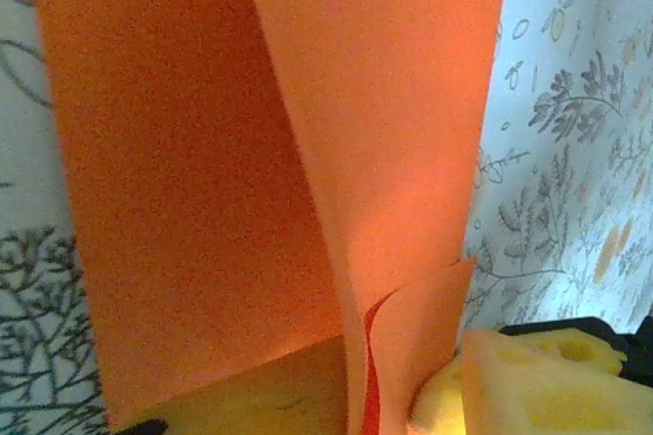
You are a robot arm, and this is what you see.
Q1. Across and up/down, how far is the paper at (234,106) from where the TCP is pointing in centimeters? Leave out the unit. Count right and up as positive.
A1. [-2.6, 4.5]

